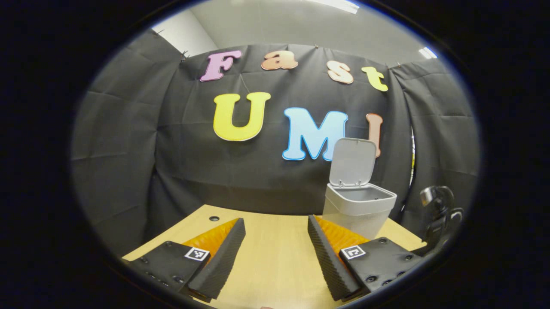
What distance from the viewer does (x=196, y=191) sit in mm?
805

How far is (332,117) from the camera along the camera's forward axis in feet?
2.36

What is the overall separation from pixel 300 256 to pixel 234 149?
0.69 metres

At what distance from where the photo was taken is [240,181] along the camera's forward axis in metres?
0.78

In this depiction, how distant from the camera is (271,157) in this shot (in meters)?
0.76

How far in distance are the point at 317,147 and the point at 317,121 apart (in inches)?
6.98

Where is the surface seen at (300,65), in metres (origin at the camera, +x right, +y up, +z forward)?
(0.186, 0.710, 0.707)

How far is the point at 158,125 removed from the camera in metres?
0.77

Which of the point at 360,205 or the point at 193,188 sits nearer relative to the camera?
the point at 360,205

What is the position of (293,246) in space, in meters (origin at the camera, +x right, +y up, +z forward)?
(0.084, -0.420, 0.460)

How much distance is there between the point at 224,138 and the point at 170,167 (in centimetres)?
50.7

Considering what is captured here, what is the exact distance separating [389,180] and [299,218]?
0.74 meters

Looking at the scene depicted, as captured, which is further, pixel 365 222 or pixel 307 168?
pixel 307 168

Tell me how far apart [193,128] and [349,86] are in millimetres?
1105

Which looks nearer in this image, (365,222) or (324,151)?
(365,222)

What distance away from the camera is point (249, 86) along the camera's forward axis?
0.75 m

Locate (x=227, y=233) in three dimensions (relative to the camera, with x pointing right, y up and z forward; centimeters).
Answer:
(-4.4, -8.2, 10.8)

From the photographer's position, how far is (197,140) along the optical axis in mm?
779

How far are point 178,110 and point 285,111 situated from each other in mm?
756

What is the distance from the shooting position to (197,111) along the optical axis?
0.77 meters

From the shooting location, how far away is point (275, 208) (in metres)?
0.78
